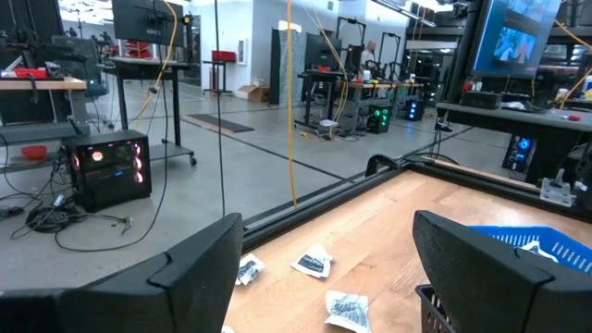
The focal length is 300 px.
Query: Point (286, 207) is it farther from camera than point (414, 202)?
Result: yes
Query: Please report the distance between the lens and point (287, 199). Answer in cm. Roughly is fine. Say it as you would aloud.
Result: two hundred four centimetres
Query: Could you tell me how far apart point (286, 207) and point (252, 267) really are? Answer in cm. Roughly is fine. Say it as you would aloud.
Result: one hundred fifty-eight centimetres
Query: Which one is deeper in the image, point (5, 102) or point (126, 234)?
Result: point (5, 102)
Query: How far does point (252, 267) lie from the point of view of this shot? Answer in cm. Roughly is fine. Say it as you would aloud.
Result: thirty-six centimetres
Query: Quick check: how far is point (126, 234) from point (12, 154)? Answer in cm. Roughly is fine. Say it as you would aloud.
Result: one hundred forty-five centimetres
